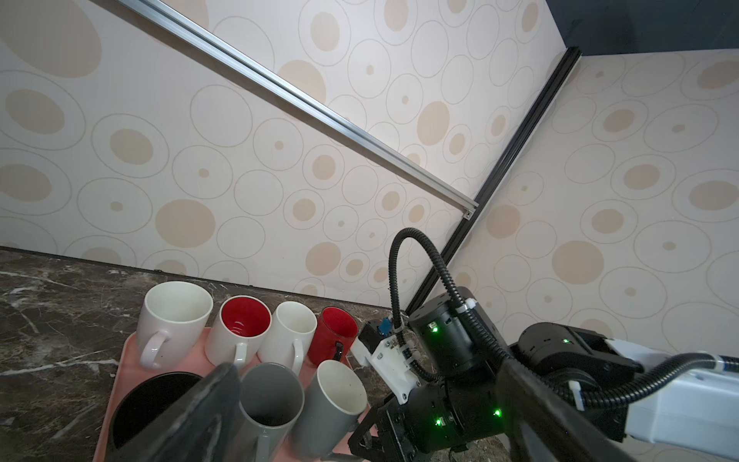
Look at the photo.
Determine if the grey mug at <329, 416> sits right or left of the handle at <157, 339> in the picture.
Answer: Right
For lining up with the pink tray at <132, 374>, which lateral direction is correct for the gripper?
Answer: Left
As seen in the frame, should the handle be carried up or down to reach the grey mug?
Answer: Down
